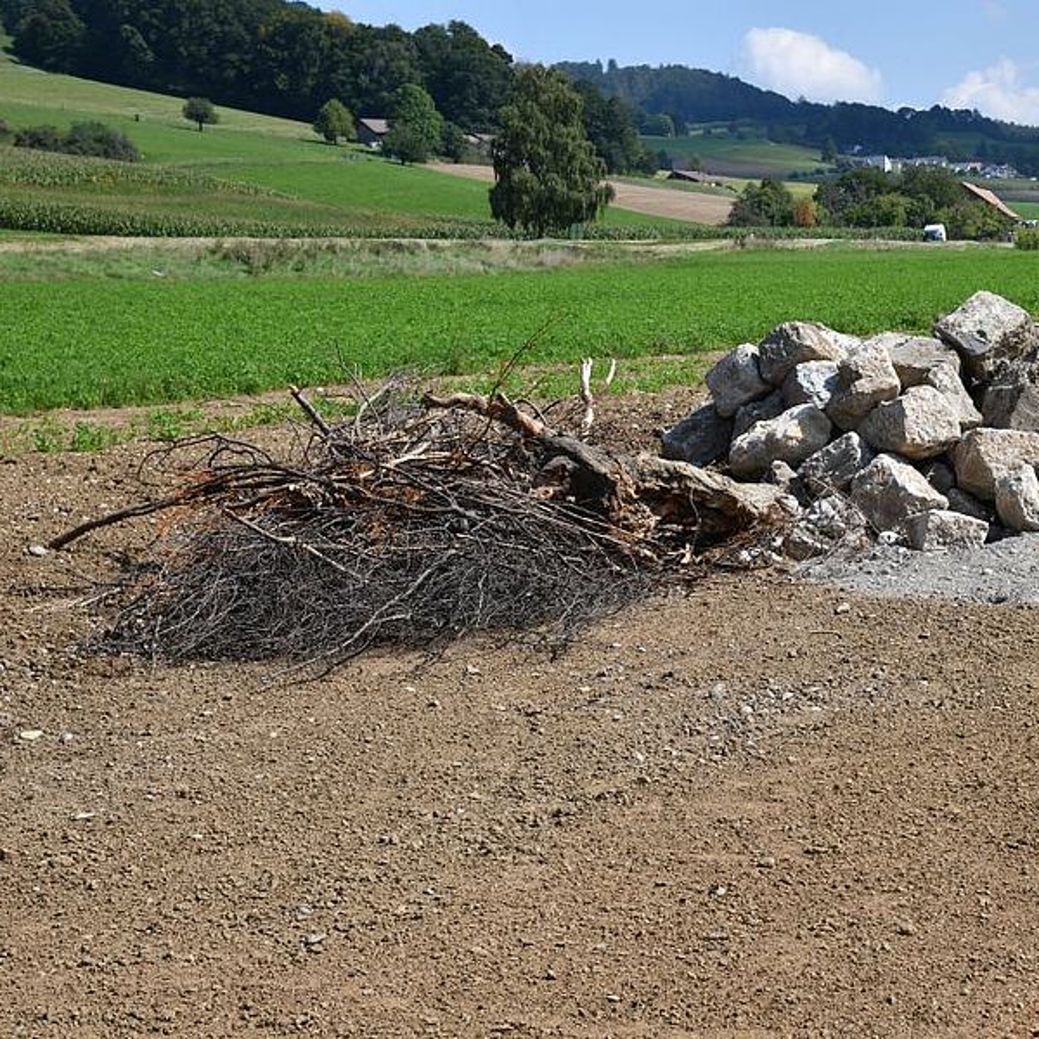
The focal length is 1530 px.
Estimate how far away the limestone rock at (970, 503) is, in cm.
1097.7
